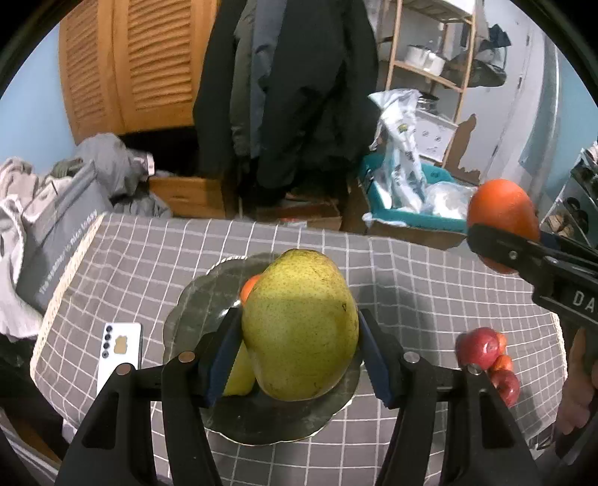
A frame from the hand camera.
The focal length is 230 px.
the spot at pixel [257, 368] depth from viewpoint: 9.4 centimeters
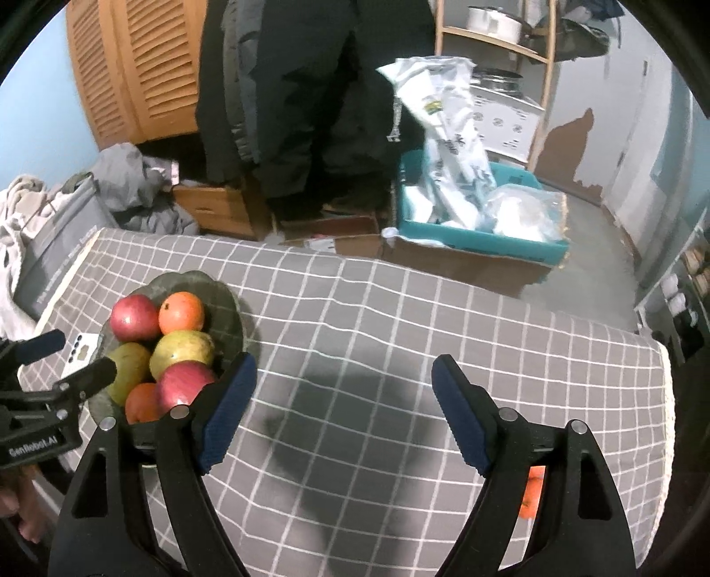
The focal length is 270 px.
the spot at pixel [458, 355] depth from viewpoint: 27.8 centimeters
